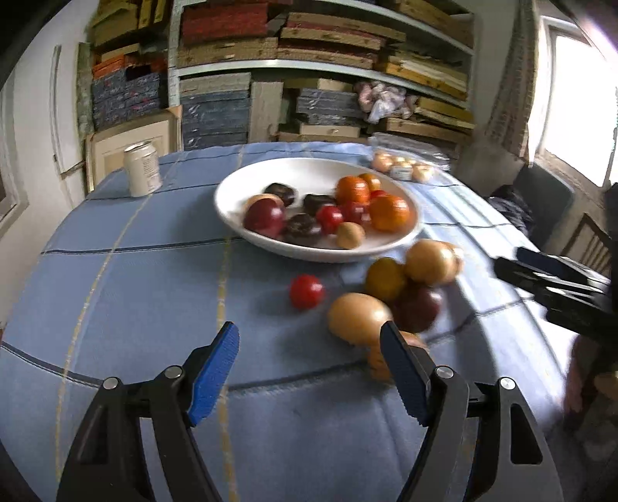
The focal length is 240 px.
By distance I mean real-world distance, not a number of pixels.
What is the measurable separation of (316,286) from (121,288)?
0.195 metres

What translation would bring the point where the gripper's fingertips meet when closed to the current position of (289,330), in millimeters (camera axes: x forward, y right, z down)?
(46, -16, 17)

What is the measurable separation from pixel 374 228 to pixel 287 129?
125.0 centimetres

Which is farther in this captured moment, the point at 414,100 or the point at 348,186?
the point at 414,100

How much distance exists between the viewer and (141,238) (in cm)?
24.1

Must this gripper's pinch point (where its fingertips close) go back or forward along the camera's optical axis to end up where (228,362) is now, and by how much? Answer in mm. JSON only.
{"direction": "back", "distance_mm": 33}

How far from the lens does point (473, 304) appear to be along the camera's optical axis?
197 millimetres

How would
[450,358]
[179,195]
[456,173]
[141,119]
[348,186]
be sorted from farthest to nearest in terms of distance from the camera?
[456,173] > [141,119] > [179,195] > [348,186] > [450,358]

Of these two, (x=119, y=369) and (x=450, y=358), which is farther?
(x=450, y=358)

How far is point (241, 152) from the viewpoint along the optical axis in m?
0.491

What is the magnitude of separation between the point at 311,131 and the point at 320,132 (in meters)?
0.048

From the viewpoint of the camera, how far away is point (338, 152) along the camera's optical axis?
0.539 metres

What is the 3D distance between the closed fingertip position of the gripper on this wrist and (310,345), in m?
0.046

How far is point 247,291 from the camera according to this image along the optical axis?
0.201m

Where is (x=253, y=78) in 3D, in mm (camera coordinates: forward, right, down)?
(998, -316, -1024)

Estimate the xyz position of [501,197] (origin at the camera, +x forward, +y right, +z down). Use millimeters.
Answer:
(958, 1047, -358)

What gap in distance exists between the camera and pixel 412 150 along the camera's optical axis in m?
0.445

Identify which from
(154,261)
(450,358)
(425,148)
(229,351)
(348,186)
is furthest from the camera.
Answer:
(425,148)

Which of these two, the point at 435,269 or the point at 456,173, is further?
the point at 456,173

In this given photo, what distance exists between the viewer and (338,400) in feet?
0.452

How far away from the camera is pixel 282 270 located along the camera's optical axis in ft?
0.734

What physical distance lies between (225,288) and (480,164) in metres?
1.782

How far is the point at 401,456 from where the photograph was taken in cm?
10.6

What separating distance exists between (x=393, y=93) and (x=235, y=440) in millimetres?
1565

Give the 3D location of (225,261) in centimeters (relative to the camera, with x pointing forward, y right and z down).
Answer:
(22.6, -8.4, -0.1)

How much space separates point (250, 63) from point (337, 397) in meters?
1.369

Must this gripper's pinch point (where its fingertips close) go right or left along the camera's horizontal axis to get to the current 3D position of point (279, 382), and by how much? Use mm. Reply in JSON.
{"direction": "left", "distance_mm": 21}
